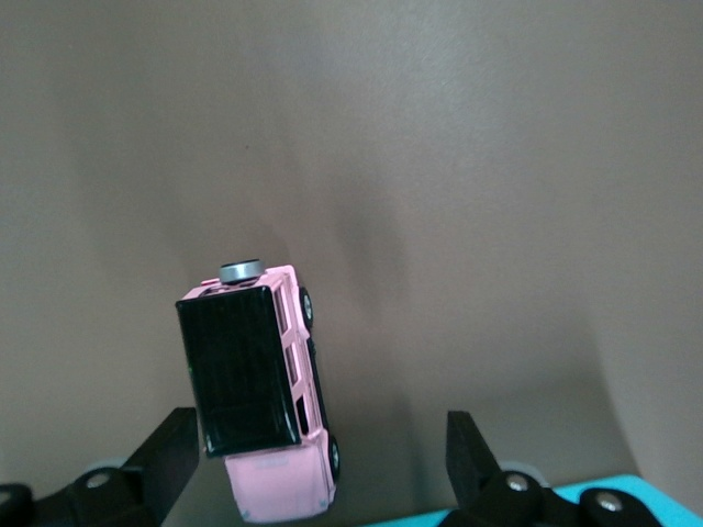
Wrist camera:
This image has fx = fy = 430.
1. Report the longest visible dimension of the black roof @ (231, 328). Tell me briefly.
End to end, the black roof @ (231, 328) spans about 60 millimetres.
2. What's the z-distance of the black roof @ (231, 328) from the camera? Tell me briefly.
The camera is separated from the black roof @ (231, 328) by 156 millimetres.
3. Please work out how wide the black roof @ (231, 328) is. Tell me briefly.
Measured across, the black roof @ (231, 328) comes to 35 millimetres.
